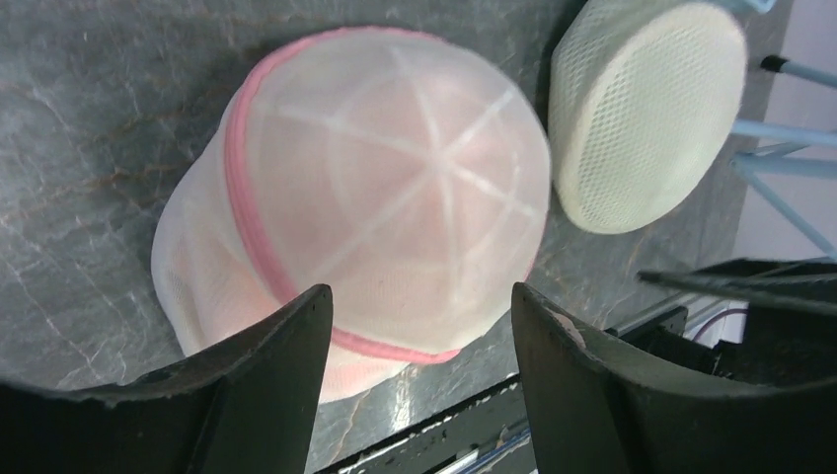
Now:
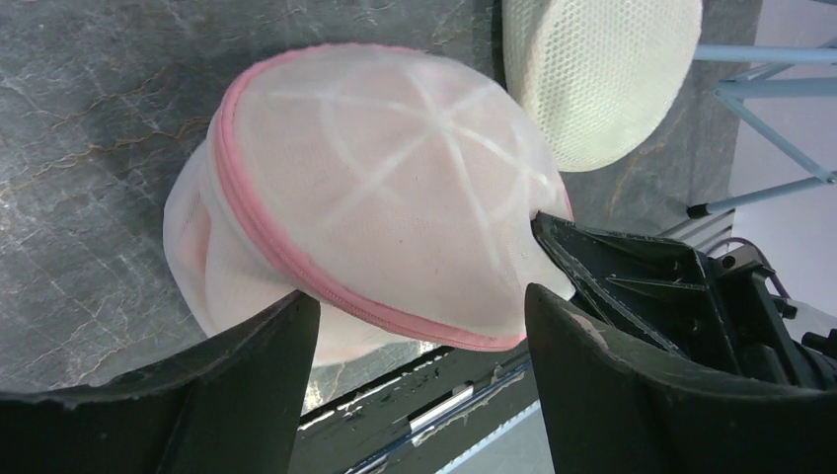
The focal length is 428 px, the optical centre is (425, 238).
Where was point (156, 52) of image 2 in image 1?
[203, 75]
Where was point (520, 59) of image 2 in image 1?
[568, 118]
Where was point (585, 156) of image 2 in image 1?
[617, 219]
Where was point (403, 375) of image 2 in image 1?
[410, 437]
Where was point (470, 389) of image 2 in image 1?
[474, 453]
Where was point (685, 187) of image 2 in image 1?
[694, 252]
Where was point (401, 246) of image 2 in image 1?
moved
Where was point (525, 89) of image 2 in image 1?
[570, 147]
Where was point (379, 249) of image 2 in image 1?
moved
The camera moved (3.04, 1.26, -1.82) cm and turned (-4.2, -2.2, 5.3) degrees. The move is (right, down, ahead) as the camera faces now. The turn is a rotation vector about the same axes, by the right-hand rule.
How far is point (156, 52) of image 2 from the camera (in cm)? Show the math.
In image 1: (203, 75)
Lens distortion: small
Without the rotation = (203, 75) rotated by (4.2, 2.2, -5.3) degrees = (202, 63)
Shift in x = 202 - 156 = 46 px
Pixels from centre = 202 - 425 = -223 px
Depth = (focal length · move right - pixels from centre · move ahead) / shift = (428 · 3.04 - (-223) · (-1.82)) / 46 = (1301.12 - 405.86) / 46 = 895.26 / 46 = 19.5 cm
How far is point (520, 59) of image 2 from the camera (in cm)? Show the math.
In image 1: (568, 118)
Lens distortion: small
Without the rotation = (568, 118) rotated by (4.2, 2.2, -5.3) degrees = (577, 67)
Shift in x = 577 - 520 = 57 px
Pixels from centre = 577 - 425 = 152 px
Depth = (focal length · move right - pixels from centre · move ahead) / shift = (428 · 3.04 - 152 · (-1.82)) / 57 = (1301.12 - (-276.64)) / 57 = 1577.76 / 57 = 27.7 cm
